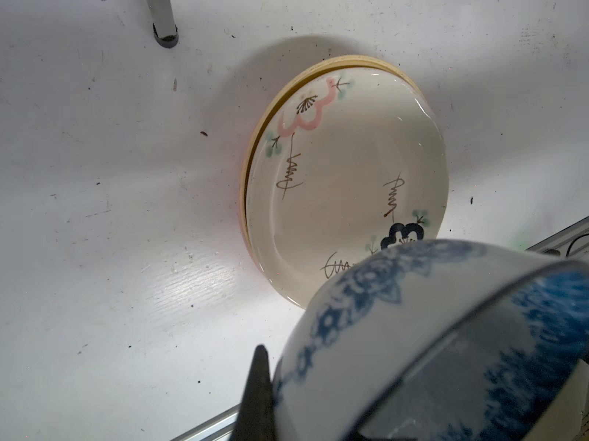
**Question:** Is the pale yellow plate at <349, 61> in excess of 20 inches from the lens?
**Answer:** No.

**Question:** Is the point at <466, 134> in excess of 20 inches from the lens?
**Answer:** No.

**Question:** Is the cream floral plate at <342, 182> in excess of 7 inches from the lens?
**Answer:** Yes.

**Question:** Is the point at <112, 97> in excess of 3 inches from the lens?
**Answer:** Yes.

